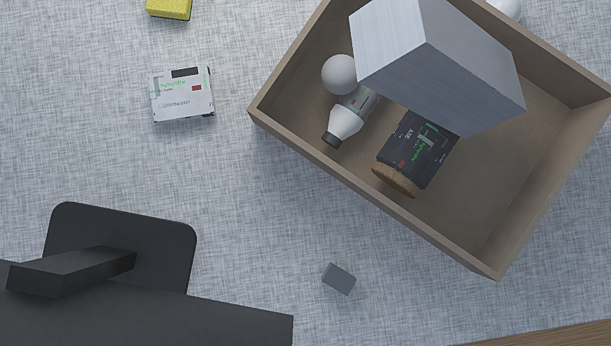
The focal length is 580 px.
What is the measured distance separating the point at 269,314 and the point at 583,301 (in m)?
0.489

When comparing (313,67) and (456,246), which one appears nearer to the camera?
(456,246)

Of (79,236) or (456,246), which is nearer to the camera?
(456,246)

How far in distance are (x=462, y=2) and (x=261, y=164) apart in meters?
0.368

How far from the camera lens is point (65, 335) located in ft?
1.575

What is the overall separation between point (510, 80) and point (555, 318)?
1.250 feet

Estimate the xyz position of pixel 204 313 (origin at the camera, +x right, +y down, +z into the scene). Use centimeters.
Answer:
(-11.4, 16.0, 65.8)

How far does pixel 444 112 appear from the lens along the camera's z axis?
0.729 metres

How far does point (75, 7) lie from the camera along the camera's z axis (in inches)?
34.95

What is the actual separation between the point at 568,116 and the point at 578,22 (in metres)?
0.147

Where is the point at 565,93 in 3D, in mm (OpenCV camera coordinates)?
(380, -117, 850)

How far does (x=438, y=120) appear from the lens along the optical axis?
74.5cm

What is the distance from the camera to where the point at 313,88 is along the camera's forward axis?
0.883 metres

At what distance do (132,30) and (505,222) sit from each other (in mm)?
628

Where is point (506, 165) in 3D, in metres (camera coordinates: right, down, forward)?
(0.305, -0.011, 0.880)

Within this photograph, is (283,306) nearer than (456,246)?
No

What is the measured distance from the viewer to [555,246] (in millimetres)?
878

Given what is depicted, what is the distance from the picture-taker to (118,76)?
0.883 m

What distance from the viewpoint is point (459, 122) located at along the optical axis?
755 mm

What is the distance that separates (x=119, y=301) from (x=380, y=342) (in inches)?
16.02

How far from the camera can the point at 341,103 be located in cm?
83.9
